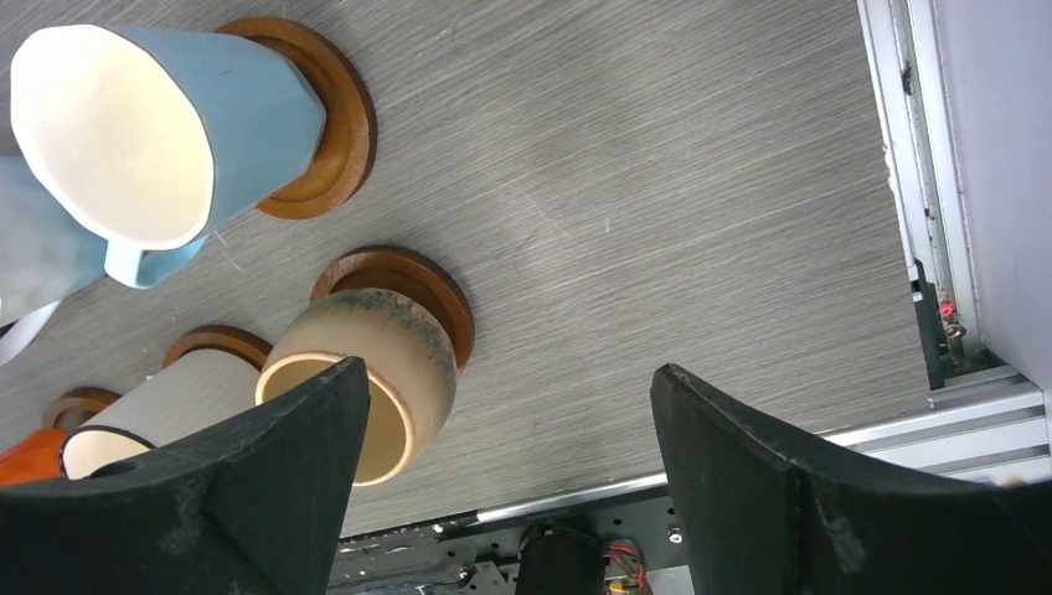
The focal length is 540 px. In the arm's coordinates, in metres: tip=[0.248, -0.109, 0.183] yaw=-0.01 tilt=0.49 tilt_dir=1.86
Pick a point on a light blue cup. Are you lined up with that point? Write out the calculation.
Light blue cup: at (169, 118)
Going straight down, the gripper lands at: (560, 217)
Offset right in the image ≈ -0.137 m
Offset up in the image ≈ 0.061 m
Image right, in the arm's axes = (cos(yaw), sin(yaw)) = (cos(-0.01), sin(-0.01)) = (1.000, -0.010)
Image up, in the arm's axes = (-sin(yaw), cos(yaw)) = (0.010, 1.000)
Move = offset right * image right + offset up * image up = -0.137 * (1.000, -0.010) + 0.061 * (0.010, 1.000) = (-0.136, 0.062) m
Goal = tip + move = (0.248, -0.109) + (-0.136, 0.062) = (0.112, -0.047) m
Length of the move = sqrt((-0.136)^2 + 0.062^2) = 0.149 m
Lined up (within 0.02 m)? 0.149 >= 0.02, so no
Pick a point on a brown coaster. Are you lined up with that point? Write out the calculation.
Brown coaster: at (319, 191)
Going straight down, the gripper lands at: (560, 217)
Offset right in the image ≈ -0.140 m
Offset up in the image ≈ 0.013 m
Image right, in the arm's axes = (cos(yaw), sin(yaw)) = (cos(-0.01), sin(-0.01)) = (1.000, -0.010)
Image up, in the arm's axes = (-sin(yaw), cos(yaw)) = (0.010, 1.000)
Move = offset right * image right + offset up * image up = -0.140 * (1.000, -0.010) + 0.013 * (0.010, 1.000) = (-0.140, 0.014) m
Goal = tip + move = (0.248, -0.109) + (-0.140, 0.014) = (0.108, -0.095) m
Length of the move = sqrt((-0.140)^2 + 0.014^2) = 0.141 m
Lined up (within 0.02 m)? 0.141 >= 0.02, so no
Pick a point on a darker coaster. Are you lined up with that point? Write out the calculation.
Darker coaster: at (228, 340)
Going straight down, the gripper lands at: (560, 217)
Offset right in the image ≈ -0.228 m
Offset up in the image ≈ -0.095 m
Image right, in the arm's axes = (cos(yaw), sin(yaw)) = (cos(-0.01), sin(-0.01)) = (1.000, -0.010)
Image up, in the arm's axes = (-sin(yaw), cos(yaw)) = (0.010, 1.000)
Move = offset right * image right + offset up * image up = -0.228 * (1.000, -0.010) + (-0.095) * (0.010, 1.000) = (-0.229, -0.093) m
Goal = tip + move = (0.248, -0.109) + (-0.229, -0.093) = (0.019, -0.202) m
Length of the move = sqrt((-0.229)^2 + (-0.093)^2) = 0.247 m
Lined up (within 0.02 m)? 0.247 >= 0.02, so no
